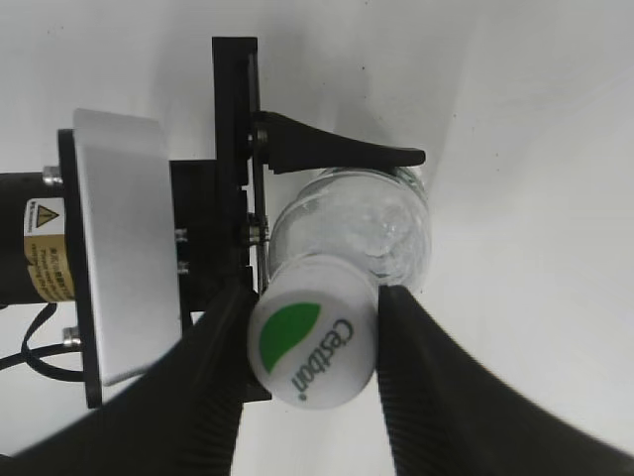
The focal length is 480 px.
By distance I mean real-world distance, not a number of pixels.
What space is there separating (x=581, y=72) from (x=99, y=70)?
0.291m

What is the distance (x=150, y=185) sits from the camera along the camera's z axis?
5.11 inches

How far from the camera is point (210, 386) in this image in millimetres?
81

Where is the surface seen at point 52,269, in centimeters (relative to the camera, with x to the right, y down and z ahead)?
(-10.0, 1.8, 18.4)

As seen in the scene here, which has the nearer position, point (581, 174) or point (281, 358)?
point (281, 358)

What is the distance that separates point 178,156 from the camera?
313 millimetres

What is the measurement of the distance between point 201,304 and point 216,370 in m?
0.109

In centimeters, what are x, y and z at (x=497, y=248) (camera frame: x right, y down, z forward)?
(10.8, 1.7, 29.6)

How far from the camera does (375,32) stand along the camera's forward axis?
0.290 meters

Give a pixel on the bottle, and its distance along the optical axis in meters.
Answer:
(371, 223), 0.191 meters

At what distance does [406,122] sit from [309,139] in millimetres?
111

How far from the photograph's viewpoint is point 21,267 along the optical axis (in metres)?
0.182

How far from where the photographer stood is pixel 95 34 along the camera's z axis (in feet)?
1.028

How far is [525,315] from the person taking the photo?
298 millimetres

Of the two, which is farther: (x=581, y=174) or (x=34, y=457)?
(x=581, y=174)

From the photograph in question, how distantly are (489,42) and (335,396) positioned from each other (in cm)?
23.6

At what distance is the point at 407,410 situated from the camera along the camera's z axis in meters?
0.092

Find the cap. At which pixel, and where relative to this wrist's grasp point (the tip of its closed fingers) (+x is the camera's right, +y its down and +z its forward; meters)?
(312, 342), offset (0.000, 0.003, -0.009)
